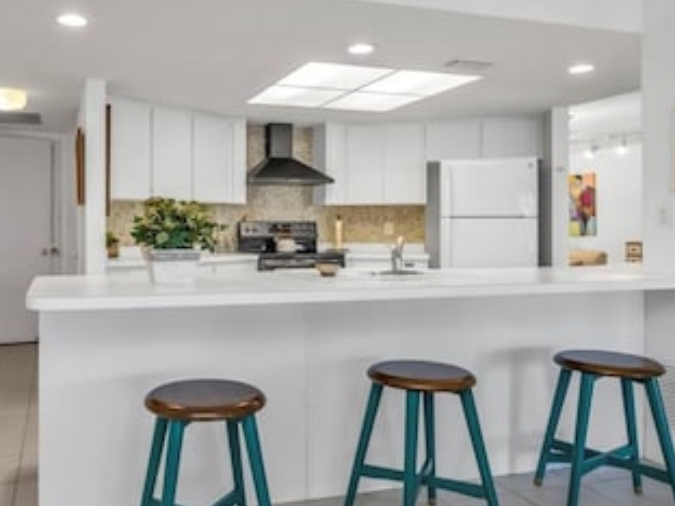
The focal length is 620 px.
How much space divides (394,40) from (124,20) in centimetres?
140

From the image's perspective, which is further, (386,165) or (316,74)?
(386,165)

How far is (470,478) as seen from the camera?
3.02 meters

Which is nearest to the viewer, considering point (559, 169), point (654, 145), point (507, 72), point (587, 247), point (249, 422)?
point (249, 422)

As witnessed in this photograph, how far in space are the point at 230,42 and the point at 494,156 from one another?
134 inches

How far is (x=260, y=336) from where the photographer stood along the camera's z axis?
255cm

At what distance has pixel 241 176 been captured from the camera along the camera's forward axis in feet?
18.1

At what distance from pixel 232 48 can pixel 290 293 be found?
1754 mm

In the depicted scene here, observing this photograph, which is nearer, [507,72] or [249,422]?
[249,422]

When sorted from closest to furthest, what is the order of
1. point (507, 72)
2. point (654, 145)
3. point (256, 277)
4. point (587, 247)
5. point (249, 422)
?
1. point (249, 422)
2. point (256, 277)
3. point (654, 145)
4. point (507, 72)
5. point (587, 247)

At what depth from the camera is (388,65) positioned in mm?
3868

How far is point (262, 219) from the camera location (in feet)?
20.1

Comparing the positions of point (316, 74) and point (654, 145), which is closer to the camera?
point (654, 145)

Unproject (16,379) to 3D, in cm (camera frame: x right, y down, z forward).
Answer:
(-239, 94, 433)

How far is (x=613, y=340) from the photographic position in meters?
3.34

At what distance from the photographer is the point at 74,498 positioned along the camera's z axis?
7.40 ft

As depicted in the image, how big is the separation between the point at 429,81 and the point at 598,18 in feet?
4.46

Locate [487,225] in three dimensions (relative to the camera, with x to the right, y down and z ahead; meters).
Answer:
(1.24, -0.25, 5.64)

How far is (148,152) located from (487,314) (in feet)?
9.88

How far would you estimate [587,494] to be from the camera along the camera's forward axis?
294 cm

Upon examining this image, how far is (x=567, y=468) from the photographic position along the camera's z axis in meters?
3.21

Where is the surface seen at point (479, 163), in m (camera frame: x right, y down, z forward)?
(1.17, -0.79, 5.61)

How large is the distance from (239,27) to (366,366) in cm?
171
